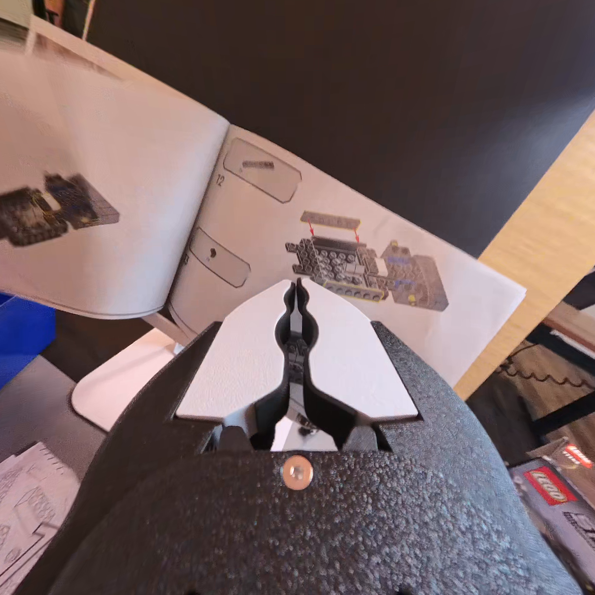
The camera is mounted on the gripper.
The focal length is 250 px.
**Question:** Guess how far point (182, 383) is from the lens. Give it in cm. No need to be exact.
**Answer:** Approximately 7 cm

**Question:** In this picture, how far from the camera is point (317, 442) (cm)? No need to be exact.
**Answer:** Approximately 32 cm

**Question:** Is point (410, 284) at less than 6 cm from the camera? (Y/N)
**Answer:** N

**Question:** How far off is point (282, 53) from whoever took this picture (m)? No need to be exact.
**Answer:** Approximately 0.14 m

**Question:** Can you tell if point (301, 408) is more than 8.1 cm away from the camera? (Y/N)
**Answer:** Y

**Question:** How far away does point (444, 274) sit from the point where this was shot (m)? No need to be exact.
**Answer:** Approximately 0.13 m

